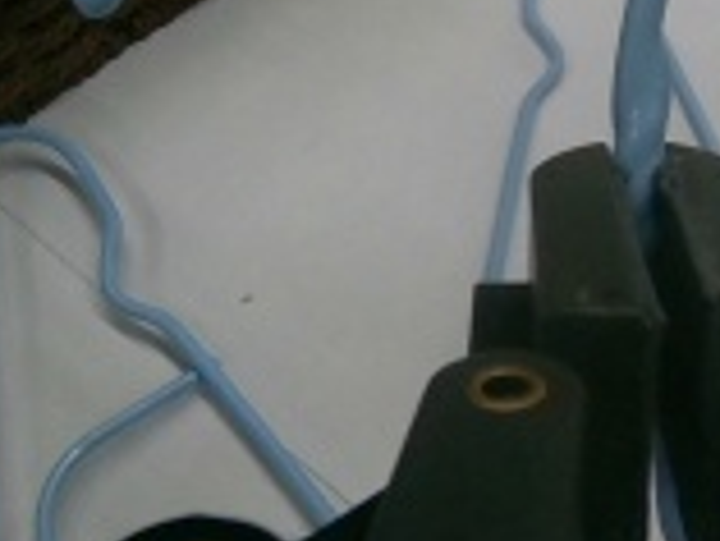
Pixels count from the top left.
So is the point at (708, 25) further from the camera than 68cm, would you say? no
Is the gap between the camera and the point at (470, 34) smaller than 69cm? yes
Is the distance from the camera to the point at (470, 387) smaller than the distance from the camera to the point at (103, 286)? yes
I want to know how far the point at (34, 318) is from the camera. 29.6cm
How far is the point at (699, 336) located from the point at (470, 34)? 26.7cm
